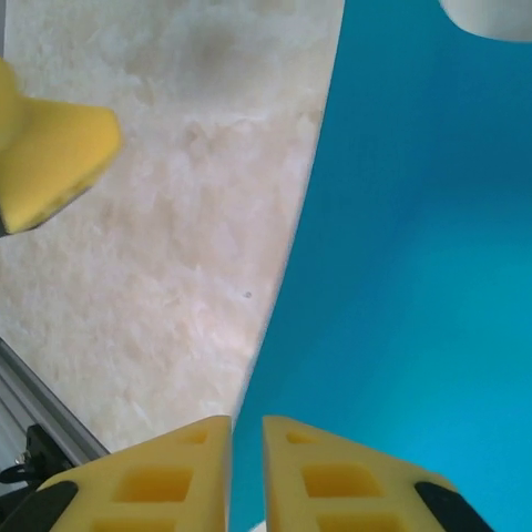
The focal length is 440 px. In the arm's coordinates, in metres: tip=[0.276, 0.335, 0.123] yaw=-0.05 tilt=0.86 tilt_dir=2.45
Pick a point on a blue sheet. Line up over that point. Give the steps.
Blue sheet: at (433, 337)
Where the gripper would land: (438, 360)
Error right in the picture ≈ -0.001 m
Error up in the picture ≈ 0.010 m
Picture right, in the arm's axes = (cos(yaw), sin(yaw)) = (cos(-0.05), sin(-0.05)) = (0.999, -0.050)
Picture up, in the arm's axes = (-sin(yaw), cos(yaw)) = (0.050, 0.999)
Move = error right × picture right + error up × picture up = -0.001 × (0.999, -0.050) + 0.010 × (0.050, 0.999) = (0.000, 0.010) m
New position = tip + move = (0.276, 0.335) + (0.000, 0.010) = (0.276, 0.345) m
Length of the move = √(0.000² + 0.010²) = 0.010 m
Lined up before the move (within 0.02 m)? 0.010 < 0.02, so yes
